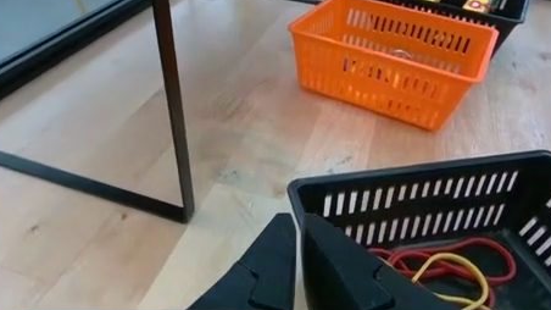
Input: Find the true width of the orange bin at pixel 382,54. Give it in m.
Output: 0.145 m
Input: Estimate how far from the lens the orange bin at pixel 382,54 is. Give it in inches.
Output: 11.9 in
